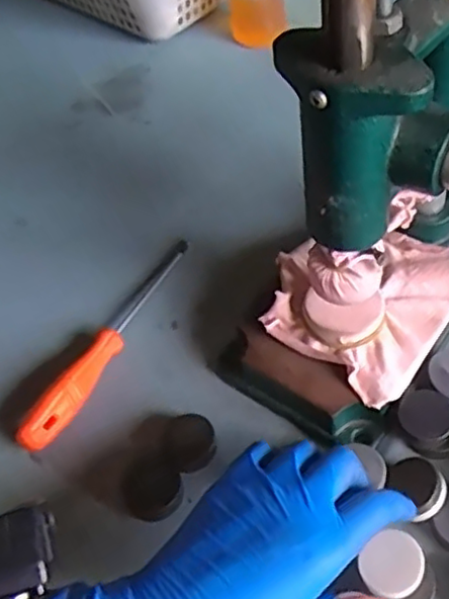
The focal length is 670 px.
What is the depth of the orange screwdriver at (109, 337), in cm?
44.2
